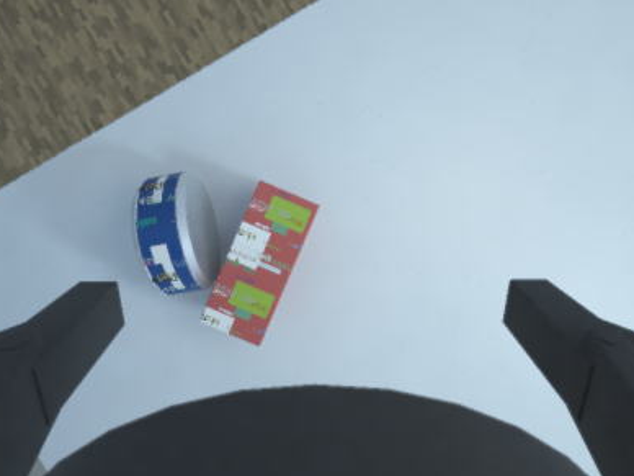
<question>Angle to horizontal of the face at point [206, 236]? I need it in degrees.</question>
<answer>90</answer>
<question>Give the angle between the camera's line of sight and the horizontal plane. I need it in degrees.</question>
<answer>86</answer>
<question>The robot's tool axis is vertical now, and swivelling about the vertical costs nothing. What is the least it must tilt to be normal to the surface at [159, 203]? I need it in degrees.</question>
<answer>29</answer>
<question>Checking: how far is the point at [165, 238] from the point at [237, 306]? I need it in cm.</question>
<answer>7</answer>
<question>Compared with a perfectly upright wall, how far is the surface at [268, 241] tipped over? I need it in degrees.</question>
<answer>90</answer>
